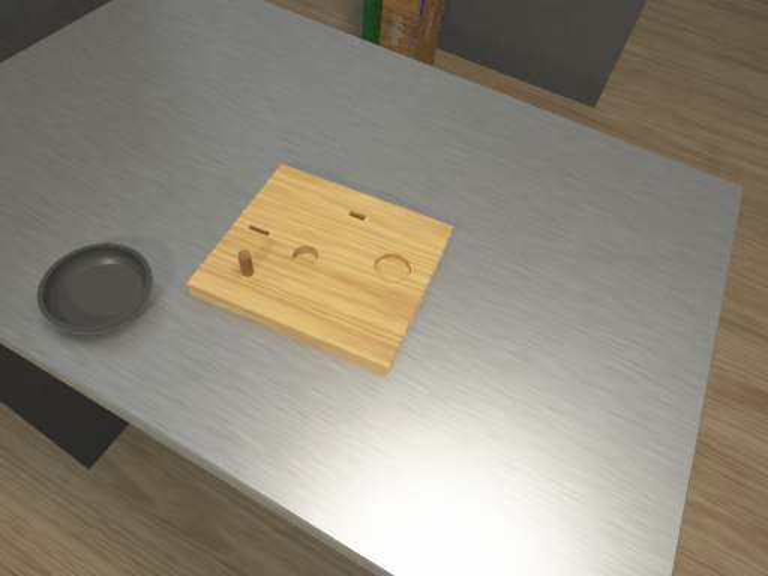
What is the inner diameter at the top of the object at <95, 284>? 7.3 cm
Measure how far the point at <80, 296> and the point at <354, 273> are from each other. 21.3 cm
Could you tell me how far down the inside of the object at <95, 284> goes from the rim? 1.4 cm
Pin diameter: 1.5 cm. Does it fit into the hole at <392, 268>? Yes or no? yes
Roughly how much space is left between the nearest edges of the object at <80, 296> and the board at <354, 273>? 2.6 cm
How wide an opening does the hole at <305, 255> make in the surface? 2.1 cm
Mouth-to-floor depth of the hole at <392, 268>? 0.7 cm
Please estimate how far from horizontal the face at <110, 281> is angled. 0 degrees
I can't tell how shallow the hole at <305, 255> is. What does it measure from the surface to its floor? 1.0 cm
